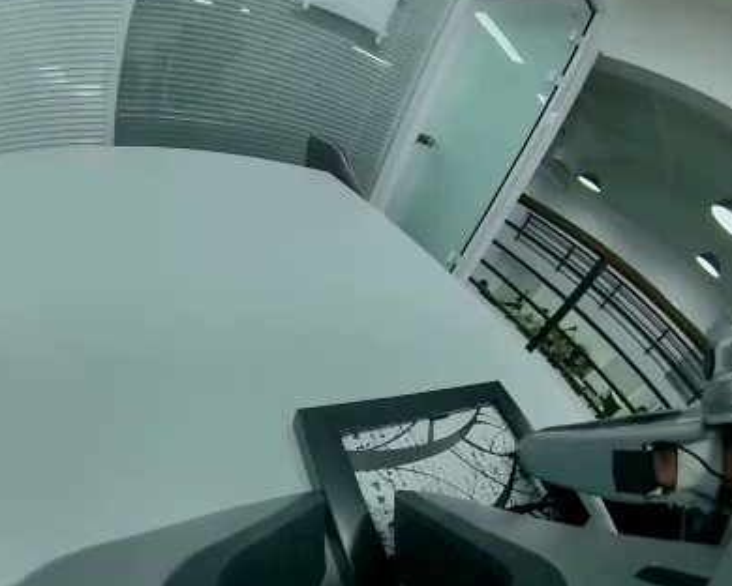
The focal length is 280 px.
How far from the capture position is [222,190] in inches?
14.33

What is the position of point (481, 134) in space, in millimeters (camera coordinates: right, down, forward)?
(847, -1213, 2010)

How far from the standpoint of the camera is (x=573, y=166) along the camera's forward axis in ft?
16.095

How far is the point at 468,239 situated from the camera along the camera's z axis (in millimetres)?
2162

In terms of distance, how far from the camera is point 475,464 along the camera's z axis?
5.01 inches

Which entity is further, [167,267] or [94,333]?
[167,267]

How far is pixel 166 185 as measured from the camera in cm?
32.7

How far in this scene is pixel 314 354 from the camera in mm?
175

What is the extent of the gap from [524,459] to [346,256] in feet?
0.832

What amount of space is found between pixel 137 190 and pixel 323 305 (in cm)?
28.7

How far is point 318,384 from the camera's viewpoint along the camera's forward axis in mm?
155

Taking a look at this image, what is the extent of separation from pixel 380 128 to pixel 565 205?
6801 mm

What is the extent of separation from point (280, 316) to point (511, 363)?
22.4cm

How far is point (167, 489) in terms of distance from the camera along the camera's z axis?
7.9cm

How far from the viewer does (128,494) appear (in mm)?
70

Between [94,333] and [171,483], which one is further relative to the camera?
[94,333]

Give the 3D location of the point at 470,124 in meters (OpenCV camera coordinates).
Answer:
(0.787, -1.320, 2.072)

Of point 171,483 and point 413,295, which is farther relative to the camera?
point 413,295

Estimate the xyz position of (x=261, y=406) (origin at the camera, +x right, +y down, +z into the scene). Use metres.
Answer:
(-0.053, 0.056, 0.129)

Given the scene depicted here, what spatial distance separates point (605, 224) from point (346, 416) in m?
7.681

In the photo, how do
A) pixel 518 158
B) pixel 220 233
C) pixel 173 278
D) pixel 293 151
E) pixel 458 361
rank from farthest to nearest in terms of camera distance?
pixel 518 158
pixel 293 151
pixel 220 233
pixel 458 361
pixel 173 278

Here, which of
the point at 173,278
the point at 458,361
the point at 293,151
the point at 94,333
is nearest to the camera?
the point at 94,333

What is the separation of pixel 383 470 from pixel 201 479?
0.081 meters
